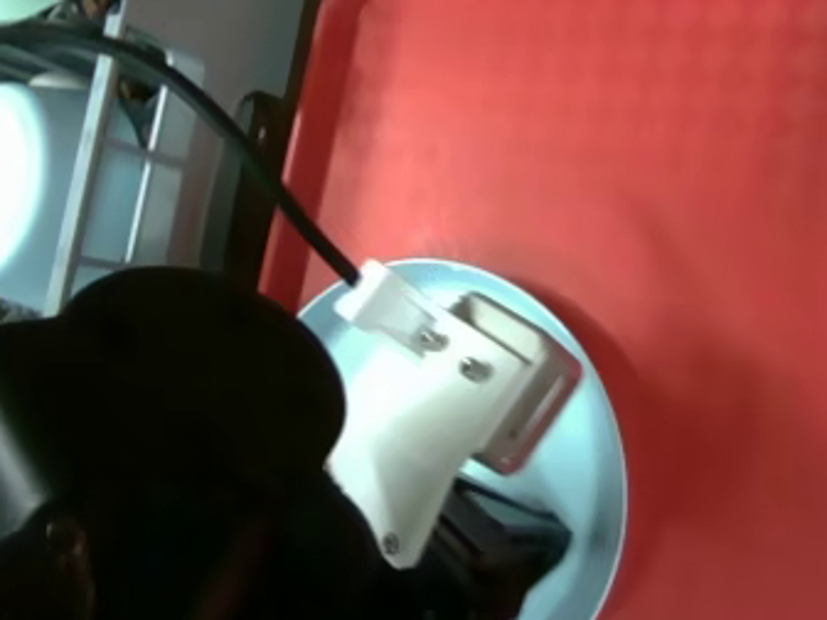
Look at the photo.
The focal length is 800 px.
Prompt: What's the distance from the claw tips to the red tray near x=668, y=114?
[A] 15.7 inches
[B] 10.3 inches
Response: [B] 10.3 inches

